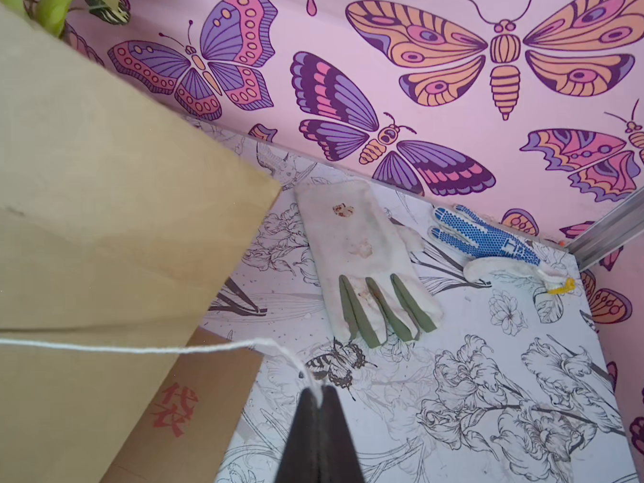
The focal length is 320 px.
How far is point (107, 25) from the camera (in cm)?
53.2
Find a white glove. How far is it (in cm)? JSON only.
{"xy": [374, 293], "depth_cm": 42.8}
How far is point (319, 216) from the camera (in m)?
0.492
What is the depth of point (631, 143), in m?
0.449
